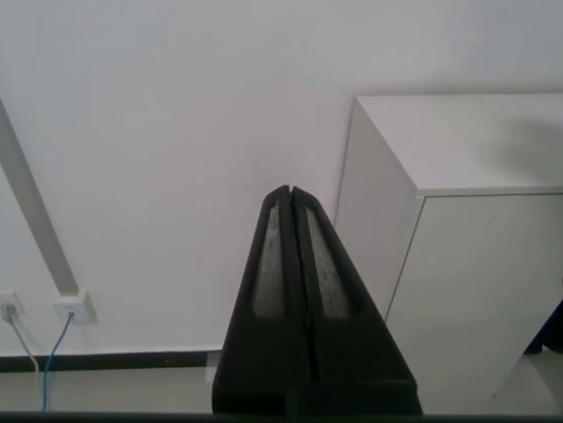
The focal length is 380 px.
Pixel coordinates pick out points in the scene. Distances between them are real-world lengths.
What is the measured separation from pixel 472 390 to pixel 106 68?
766mm

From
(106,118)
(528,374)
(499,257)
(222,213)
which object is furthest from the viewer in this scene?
(528,374)

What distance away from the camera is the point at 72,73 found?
516 millimetres

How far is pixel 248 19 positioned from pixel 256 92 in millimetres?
97

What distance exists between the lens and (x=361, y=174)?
54.0cm

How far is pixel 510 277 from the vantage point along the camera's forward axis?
471mm

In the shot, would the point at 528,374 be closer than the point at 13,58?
No

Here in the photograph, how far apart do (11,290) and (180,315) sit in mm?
349

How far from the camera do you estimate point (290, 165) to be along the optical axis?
0.64 metres

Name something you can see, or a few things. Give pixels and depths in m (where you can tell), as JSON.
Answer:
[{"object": "blue cable", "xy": [56, 346]}, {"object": "wall socket", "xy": [0, 299], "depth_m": 0.765}]

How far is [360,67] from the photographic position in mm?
556

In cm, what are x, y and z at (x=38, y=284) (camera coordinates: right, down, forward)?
(-49.5, 14.9, 75.3)

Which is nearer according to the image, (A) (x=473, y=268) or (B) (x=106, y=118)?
(A) (x=473, y=268)

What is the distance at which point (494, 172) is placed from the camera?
15.47 inches

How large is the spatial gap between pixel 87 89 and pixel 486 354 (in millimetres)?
697

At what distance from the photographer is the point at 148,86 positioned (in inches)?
21.18

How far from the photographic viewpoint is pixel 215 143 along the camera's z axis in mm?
602

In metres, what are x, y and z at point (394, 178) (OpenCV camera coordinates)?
(0.121, -0.036, 0.422)
